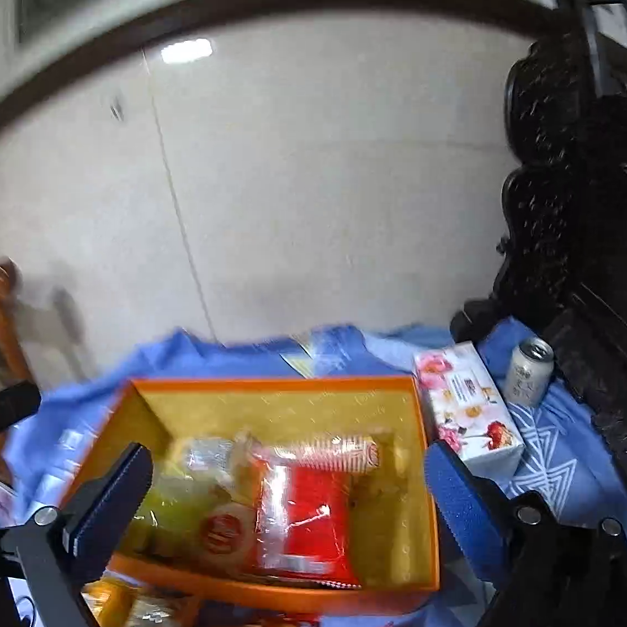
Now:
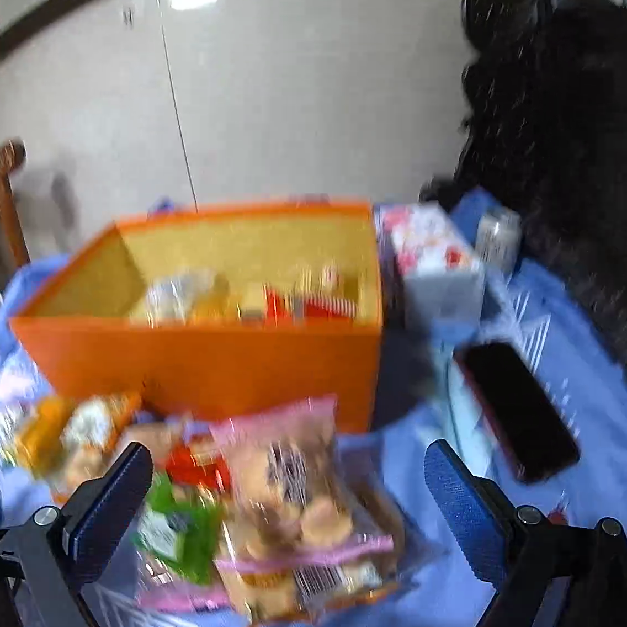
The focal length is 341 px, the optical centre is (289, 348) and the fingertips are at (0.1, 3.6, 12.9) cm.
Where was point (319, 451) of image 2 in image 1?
out of view
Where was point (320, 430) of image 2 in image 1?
out of view
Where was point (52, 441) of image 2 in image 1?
[113, 623]
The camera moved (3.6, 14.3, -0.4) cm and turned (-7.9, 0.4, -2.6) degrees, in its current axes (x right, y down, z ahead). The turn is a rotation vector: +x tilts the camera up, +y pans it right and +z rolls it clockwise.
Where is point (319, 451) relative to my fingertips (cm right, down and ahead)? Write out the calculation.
Match in image 1: out of view, so can't triangulate
Depth: about 17.3 cm
Right of the camera: about 1.6 cm
Down from the camera: about 5.4 cm
From the fingertips = (right, down, depth) - fingertips = (1.6, 5.4, 17.3) - (0.1, 3.6, 12.9) = (1.5, 1.8, 4.4) cm
Would closing now pinch that exact spot? no
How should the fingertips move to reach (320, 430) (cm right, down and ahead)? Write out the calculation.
Match in image 1: out of view, so can't triangulate
Depth: about 18.4 cm
Right of the camera: about 1.7 cm
Down from the camera: about 4.6 cm
From the fingertips = (right, down, depth) - fingertips = (1.7, 4.6, 18.4) - (0.1, 3.6, 12.9) = (1.6, 1.0, 5.5) cm
Would closing now pinch that exact spot? no
